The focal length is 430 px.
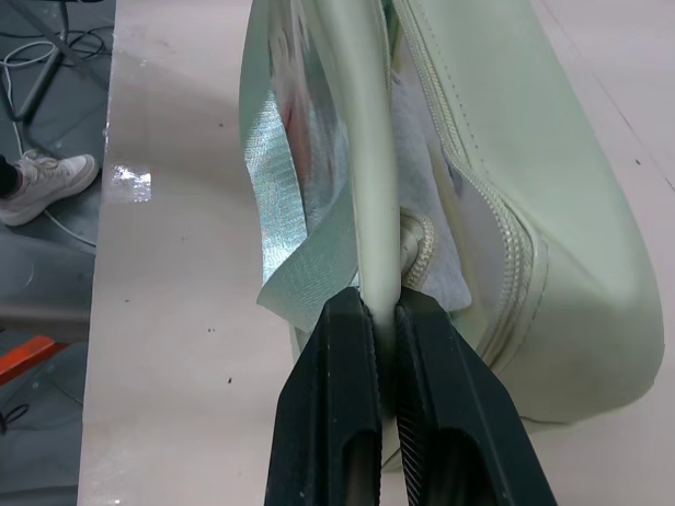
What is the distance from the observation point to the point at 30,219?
105.8cm

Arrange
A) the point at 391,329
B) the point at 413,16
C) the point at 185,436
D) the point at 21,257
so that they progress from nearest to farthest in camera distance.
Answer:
1. the point at 391,329
2. the point at 413,16
3. the point at 185,436
4. the point at 21,257

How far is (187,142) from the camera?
11.91 inches

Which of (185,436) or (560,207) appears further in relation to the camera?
(185,436)

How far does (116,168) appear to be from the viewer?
0.287m

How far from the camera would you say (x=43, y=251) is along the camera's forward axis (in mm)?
415

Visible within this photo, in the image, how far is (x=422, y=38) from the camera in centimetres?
12.7

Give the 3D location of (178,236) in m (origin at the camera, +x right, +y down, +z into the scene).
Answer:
(-0.098, -0.010, 0.264)

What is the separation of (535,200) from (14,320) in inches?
17.76

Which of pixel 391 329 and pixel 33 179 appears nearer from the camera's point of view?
pixel 391 329

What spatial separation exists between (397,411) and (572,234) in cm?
5.4

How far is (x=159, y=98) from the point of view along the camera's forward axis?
0.323 meters

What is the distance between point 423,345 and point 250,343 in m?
0.177

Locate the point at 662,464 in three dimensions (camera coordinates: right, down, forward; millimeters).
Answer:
(160, 104, 210)

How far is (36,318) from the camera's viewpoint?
40.0 cm

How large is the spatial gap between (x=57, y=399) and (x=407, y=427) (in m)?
1.003

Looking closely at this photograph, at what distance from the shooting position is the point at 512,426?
2.42 inches

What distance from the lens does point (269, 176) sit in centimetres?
21.8

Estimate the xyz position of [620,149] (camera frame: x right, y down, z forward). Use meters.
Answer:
(0.213, -0.078, 0.323)

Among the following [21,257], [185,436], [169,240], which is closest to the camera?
[185,436]

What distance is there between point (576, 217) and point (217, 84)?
0.308 m

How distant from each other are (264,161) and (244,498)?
0.532 feet
